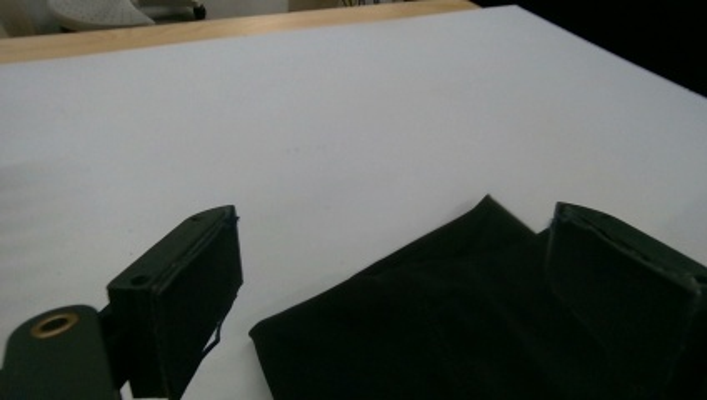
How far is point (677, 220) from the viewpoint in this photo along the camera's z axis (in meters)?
0.239

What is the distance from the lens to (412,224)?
209mm

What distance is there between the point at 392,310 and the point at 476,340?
0.039 metres

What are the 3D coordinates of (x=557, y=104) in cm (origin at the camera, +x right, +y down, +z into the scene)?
(18.7, -8.8, 33.0)

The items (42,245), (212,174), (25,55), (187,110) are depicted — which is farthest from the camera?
(25,55)

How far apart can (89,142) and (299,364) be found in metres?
0.190

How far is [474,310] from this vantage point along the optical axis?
0.557 feet

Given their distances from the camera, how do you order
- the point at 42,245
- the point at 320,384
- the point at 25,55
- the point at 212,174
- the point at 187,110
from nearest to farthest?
1. the point at 320,384
2. the point at 42,245
3. the point at 212,174
4. the point at 187,110
5. the point at 25,55

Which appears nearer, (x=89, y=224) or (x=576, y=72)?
(x=89, y=224)

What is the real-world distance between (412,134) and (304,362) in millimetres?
180

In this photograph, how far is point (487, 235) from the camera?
0.663 ft

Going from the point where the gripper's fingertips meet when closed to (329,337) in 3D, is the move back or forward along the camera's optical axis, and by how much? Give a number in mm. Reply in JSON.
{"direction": "forward", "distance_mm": 41}

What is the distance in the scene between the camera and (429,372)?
15.0cm

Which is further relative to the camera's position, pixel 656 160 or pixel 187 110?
pixel 656 160

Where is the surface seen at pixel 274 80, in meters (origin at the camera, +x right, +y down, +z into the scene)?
(-0.065, -0.098, 0.297)

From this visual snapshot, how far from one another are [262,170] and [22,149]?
0.140 meters

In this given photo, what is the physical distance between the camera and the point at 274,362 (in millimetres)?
146

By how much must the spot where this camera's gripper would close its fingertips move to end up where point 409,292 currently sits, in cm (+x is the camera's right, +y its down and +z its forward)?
(1.7, 3.6, 5.8)

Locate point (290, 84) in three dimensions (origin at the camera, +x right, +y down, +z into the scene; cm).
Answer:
(-5.2, -9.5, 29.6)

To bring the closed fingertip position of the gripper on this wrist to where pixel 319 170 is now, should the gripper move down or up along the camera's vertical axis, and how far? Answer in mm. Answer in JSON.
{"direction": "up", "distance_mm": 26}

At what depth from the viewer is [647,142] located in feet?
0.993

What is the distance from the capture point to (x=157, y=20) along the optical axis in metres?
1.654

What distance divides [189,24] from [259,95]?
0.193m

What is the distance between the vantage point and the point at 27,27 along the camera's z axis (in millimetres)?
1288

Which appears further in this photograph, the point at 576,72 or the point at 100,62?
the point at 576,72

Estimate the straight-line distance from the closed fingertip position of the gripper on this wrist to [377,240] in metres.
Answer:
0.085

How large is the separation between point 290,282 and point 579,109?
308mm
